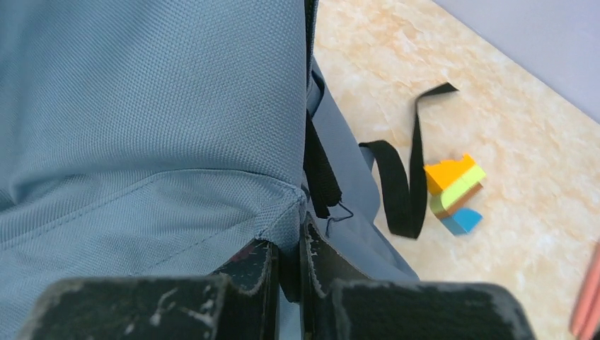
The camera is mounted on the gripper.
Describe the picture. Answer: A black gripper is at a blue-grey fabric item with black straps, with a few colourful blocks beside it on a light speckled surface.
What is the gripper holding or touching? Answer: It is gripping or touching the blue-grey fabric item.
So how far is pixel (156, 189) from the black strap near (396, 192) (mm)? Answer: 329 mm
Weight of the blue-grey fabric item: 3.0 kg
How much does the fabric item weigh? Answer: 3.0 kg
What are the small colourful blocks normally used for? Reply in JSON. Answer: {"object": "colourful blocks", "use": "building and playing"}
